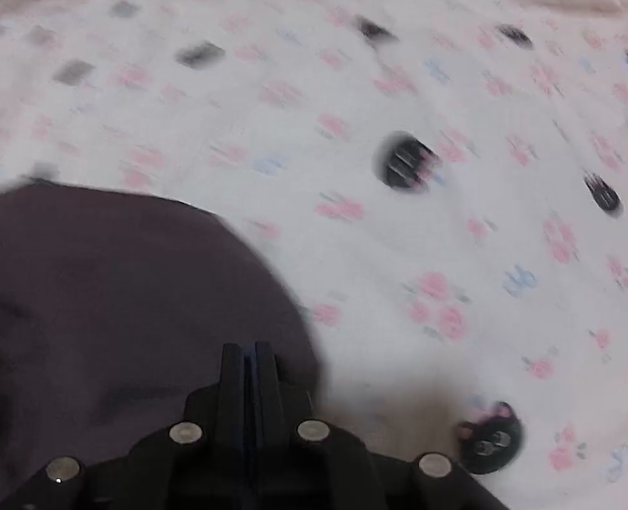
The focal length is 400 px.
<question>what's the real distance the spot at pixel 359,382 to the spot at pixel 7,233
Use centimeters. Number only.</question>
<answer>18.8</answer>
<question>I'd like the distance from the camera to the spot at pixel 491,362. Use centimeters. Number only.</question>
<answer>16.1</answer>
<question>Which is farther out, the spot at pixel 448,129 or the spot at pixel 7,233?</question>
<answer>spot at pixel 448,129</answer>
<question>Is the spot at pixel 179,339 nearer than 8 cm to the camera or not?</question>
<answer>No</answer>
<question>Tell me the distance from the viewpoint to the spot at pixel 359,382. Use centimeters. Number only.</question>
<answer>15.9</answer>
